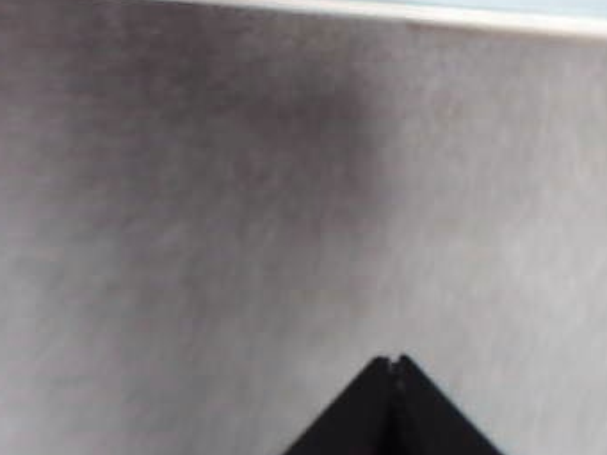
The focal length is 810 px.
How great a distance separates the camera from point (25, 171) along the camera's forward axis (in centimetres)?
19.8

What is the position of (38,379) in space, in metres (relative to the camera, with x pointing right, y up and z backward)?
(-0.062, -0.036, -0.199)

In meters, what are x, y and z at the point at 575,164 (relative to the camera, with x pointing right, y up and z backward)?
(0.079, 0.018, -0.228)

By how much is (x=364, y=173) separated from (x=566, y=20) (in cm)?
6.7

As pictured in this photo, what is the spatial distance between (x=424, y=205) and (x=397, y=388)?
108 millimetres

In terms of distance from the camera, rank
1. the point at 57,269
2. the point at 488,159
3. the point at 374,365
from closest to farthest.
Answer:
1. the point at 374,365
2. the point at 57,269
3. the point at 488,159

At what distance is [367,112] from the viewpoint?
0.215m

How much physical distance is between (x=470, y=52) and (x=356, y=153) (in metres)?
0.044

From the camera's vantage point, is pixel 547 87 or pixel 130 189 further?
pixel 547 87

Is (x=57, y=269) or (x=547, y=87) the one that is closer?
(x=57, y=269)

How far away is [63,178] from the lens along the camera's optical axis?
0.199 meters

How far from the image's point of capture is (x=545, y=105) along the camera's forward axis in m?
0.226

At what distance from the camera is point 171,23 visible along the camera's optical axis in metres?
0.204

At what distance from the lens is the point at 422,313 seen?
219 mm

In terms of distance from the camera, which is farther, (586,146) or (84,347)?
(586,146)

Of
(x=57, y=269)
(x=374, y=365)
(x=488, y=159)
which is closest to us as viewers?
(x=374, y=365)

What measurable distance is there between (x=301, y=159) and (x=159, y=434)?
77 mm

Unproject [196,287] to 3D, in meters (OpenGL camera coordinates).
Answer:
(-0.026, -0.015, -0.206)

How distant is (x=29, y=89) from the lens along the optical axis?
0.197 meters

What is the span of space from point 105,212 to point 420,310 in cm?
8.5

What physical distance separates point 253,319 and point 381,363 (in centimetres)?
8.5

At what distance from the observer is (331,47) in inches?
8.36

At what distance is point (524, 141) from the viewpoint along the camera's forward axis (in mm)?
225
